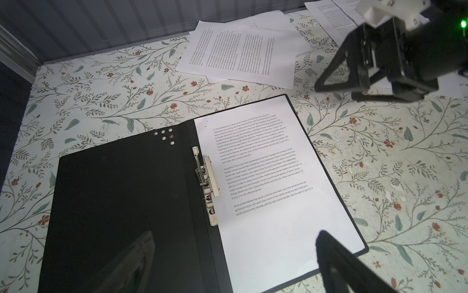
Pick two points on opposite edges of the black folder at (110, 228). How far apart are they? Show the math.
Physical span: about 26.4 cm
Edge pixels: (46, 243), (208, 206)
Apparent span = sqrt((208 - 46)^2 + (243 - 206)^2) = 166 px
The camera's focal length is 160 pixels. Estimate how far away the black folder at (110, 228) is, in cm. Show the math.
Distance from the camera = focal length * physical span / apparent span = 160 * 26.4 / 166 = 25.4 cm
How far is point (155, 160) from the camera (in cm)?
31.8
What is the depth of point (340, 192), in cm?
29.0
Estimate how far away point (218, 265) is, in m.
0.247
